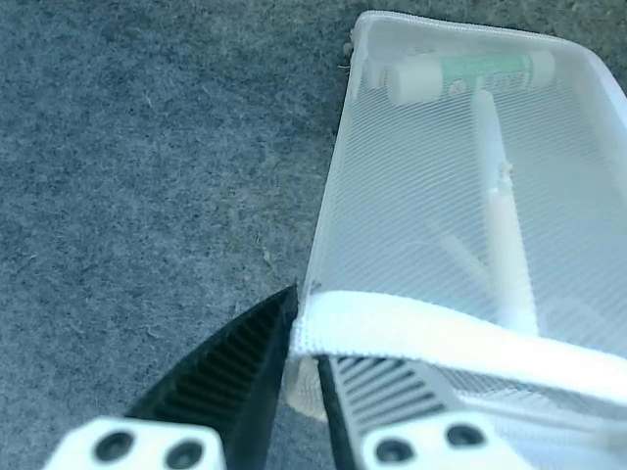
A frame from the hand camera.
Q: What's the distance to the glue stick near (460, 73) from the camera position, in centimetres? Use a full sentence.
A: Relative to the camera, the glue stick near (460, 73) sits at a depth of 23.9 cm.
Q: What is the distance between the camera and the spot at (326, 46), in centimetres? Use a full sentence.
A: The distance from the camera to the spot at (326, 46) is 25.2 cm.
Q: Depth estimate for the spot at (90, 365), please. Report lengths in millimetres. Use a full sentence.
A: The distance between the lens and the spot at (90, 365) is 259 mm.
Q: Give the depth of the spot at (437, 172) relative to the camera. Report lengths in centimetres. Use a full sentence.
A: In camera coordinates, the spot at (437, 172) has a depth of 24.1 cm.
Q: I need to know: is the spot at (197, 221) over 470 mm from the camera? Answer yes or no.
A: no
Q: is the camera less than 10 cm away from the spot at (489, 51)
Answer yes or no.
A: no
